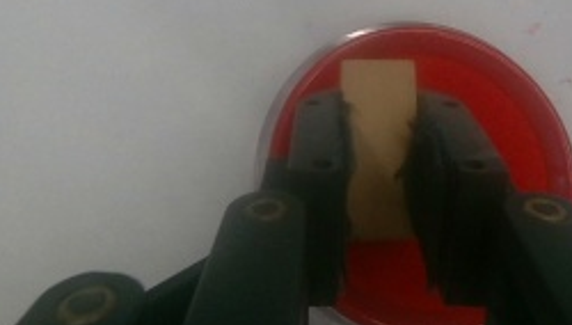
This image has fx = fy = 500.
[request] What's the range from the camera to point [424, 17]? Use centimeters.
[reply] 14.0 cm
[request] What's the range from the camera to point [209, 220]? Use centimeters.
[reply] 12.7 cm
[request] What's the range from the camera to point [261, 111]? Use centimeters.
[reply] 13.3 cm
[request] What's the range from the camera to point [305, 94]? Use centimeters.
[reply] 10.5 cm
[request] What's the range from the camera to point [282, 143]? Use centimeters.
[reply] 10.2 cm
[request] What's the range from the camera to point [449, 161]? Use centimeters.
[reply] 7.8 cm
